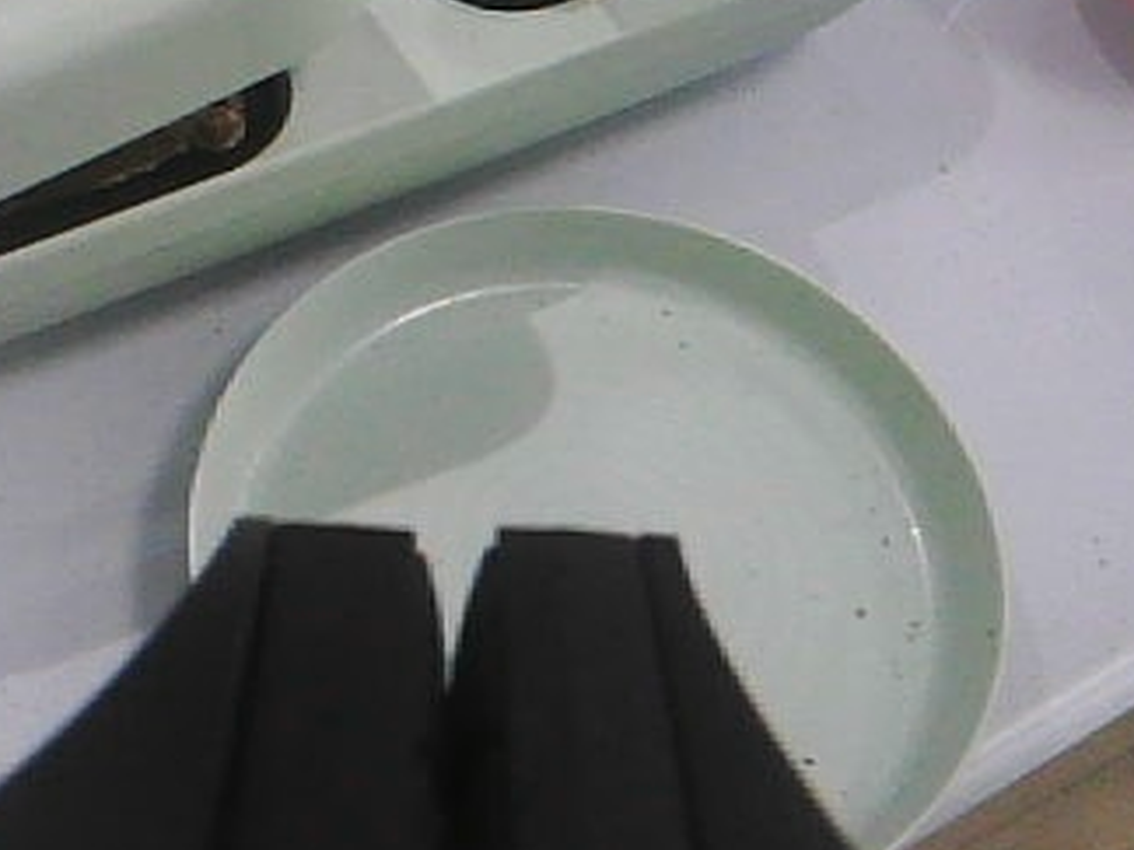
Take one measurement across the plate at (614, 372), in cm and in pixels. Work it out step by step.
Real size ≈ 18.3 cm
Edge pixels: (276, 322), (1001, 636)
Size in pixels = √((1001 − 276)² + (636 − 322)²) = 790 px
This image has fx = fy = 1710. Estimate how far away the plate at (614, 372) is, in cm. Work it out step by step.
Distance = focal length × real size / size in pixels = 1710 × 18.3 / 790 = 39.6 cm
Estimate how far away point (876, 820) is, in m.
0.36
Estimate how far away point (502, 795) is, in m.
0.09
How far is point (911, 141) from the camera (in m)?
0.50
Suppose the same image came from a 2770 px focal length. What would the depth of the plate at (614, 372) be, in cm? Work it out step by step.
Distance = focal length × real size / size in pixels = 2770 × 18.3 / 790 = 64.2 cm
